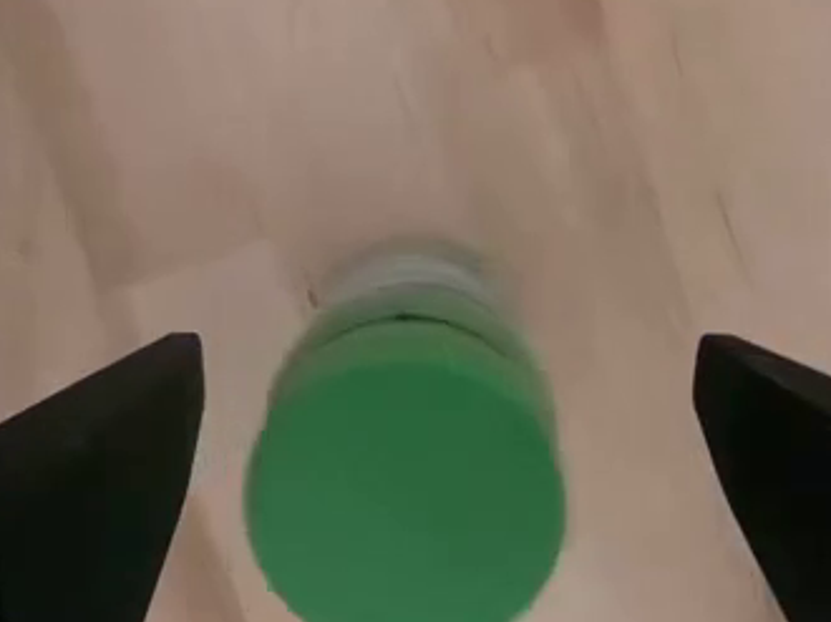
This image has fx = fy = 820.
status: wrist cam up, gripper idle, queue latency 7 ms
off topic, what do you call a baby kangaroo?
A joey
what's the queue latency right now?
7 ms
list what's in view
A green-topped round object, a light wooden surface and two dark gripper fingers.
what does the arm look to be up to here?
The open gripper seems to be lined up over an object on a wooden surface, probably to grasp it.
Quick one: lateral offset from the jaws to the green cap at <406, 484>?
My estimate is 0.7 cm to the left.
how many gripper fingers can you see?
Two gripper fingers are visible.
